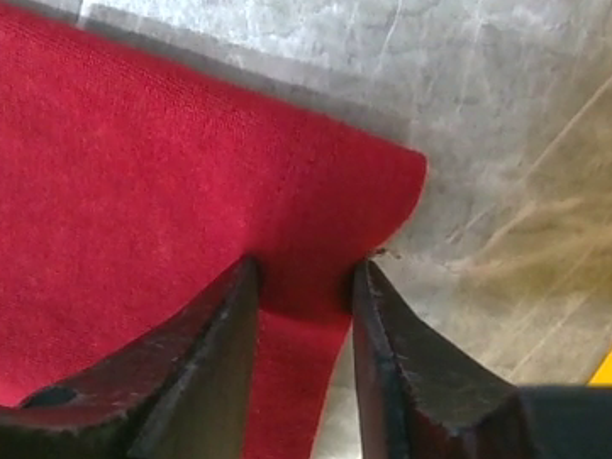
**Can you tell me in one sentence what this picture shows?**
A close-up view shows a dark two-fingered gripper at a piece of red fabric lying on a scuffed, greyish surface, with a bit of yellow at the right edge.

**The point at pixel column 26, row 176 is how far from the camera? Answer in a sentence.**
The point at pixel column 26, row 176 sits about 14.3 centimetres away.

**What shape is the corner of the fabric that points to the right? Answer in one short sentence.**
It is a rounded corner.

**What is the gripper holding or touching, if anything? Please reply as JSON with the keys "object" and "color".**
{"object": "cloth", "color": "red"}

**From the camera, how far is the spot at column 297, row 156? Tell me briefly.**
13.4 centimetres or so.

